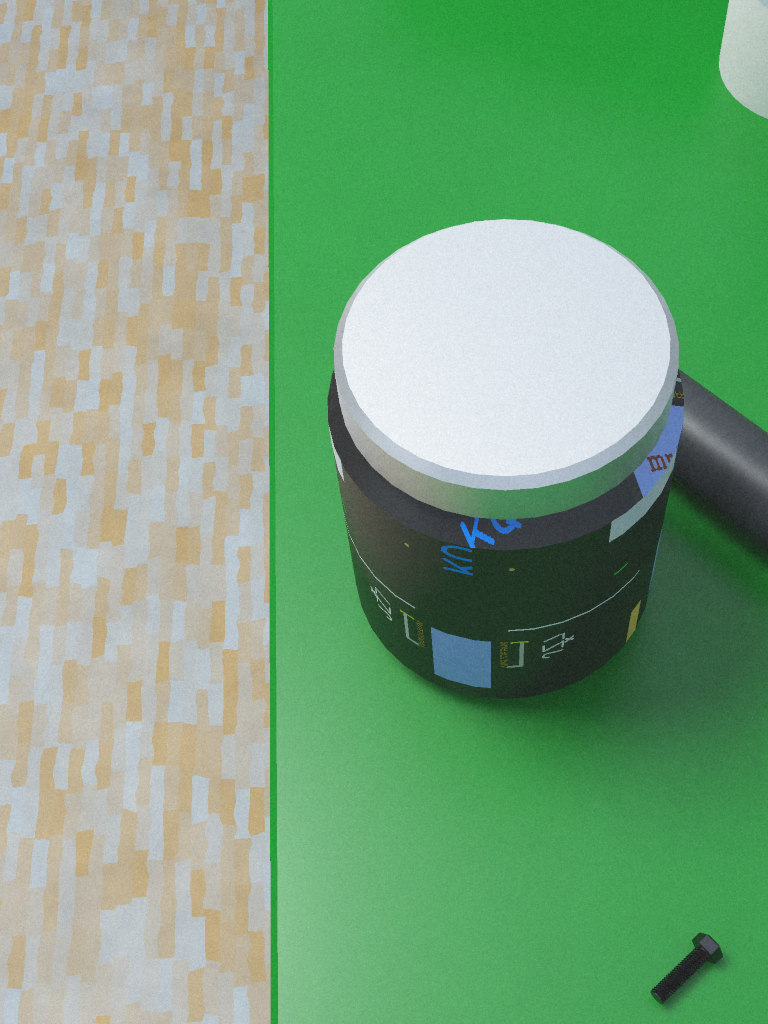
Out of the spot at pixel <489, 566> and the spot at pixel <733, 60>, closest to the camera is the spot at pixel <489, 566>.
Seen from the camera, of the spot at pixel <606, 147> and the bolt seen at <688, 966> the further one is the spot at pixel <606, 147>.
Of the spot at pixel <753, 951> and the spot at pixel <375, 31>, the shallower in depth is the spot at pixel <753, 951>.
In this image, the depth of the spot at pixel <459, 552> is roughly 11.3 inches.
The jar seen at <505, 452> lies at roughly 10.7 inches from the camera.
